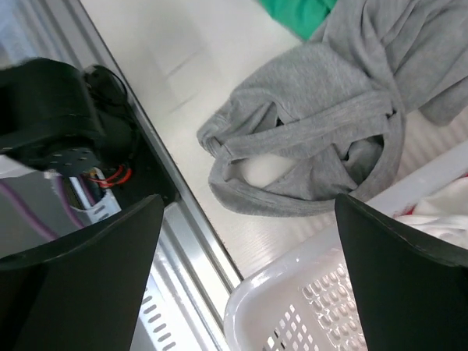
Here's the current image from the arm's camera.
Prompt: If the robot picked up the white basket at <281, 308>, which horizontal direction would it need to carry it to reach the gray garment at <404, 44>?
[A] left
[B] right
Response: B

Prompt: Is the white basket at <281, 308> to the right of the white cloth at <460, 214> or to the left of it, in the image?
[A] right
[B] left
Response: B

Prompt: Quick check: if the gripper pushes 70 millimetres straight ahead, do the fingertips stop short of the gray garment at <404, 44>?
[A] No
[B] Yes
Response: B

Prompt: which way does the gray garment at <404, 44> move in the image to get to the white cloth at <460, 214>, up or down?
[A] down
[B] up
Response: A

